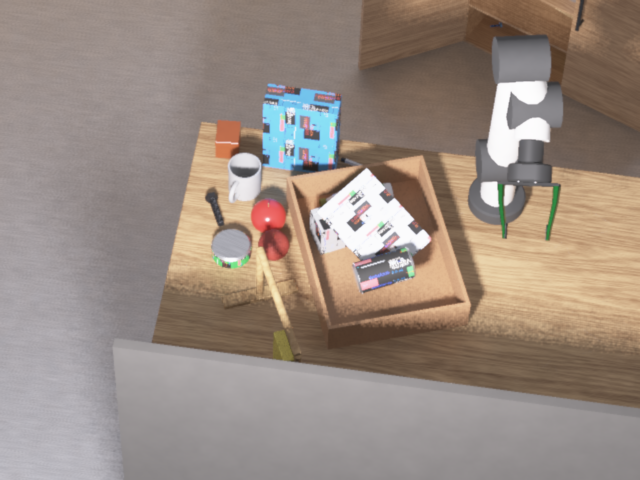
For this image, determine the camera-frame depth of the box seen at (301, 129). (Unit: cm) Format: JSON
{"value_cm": 476}
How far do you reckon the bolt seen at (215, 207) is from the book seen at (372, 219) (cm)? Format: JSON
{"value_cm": 35}
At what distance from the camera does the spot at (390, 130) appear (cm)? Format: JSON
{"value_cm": 605}
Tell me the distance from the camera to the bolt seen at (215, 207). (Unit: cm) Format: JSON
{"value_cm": 479}
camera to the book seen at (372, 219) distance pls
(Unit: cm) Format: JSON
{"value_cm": 468}
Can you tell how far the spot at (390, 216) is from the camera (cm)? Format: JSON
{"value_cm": 468}
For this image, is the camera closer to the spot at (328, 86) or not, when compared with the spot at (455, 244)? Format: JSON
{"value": false}
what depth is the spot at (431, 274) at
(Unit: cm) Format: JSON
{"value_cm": 472}
